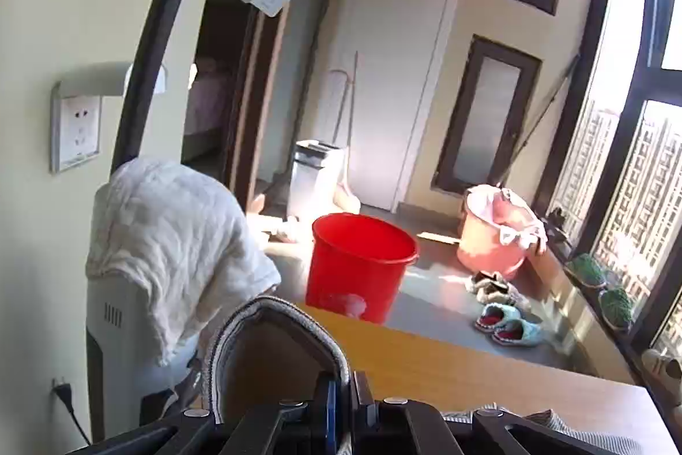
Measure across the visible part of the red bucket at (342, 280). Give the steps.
Physical size ≈ 27.4 cm
Edges: (313, 253), (402, 278)
Size in the image = √((402 - 313)² + (278 - 253)²) = 92 px
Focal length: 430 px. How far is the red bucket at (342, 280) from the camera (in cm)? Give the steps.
Depth = focal length · physical size / size in the image = 430 · 27.4 / 92 = 128.1 cm
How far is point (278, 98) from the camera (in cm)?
227.6
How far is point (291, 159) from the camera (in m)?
2.463
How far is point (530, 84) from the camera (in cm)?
218.0
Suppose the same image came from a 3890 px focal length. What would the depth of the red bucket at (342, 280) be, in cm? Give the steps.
Depth = focal length · physical size / size in the image = 3890 · 27.4 / 92 = 1158.5 cm
